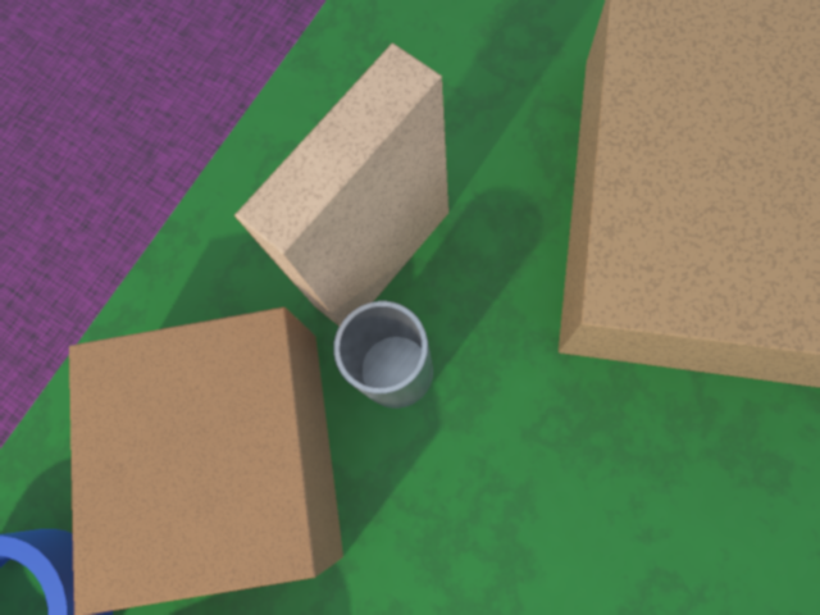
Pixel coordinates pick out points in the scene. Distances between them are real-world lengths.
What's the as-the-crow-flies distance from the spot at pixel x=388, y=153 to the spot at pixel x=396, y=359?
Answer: about 158mm
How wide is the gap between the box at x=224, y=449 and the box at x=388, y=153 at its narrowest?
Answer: about 15mm
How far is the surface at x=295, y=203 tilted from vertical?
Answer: about 90°
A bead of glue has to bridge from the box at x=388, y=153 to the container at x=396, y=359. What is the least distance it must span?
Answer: about 18mm
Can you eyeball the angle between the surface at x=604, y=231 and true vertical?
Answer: about 90°
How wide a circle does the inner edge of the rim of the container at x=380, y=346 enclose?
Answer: about 44mm
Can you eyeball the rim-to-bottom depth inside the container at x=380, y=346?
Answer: about 79mm
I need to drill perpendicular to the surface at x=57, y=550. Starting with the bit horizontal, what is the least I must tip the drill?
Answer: about 0°
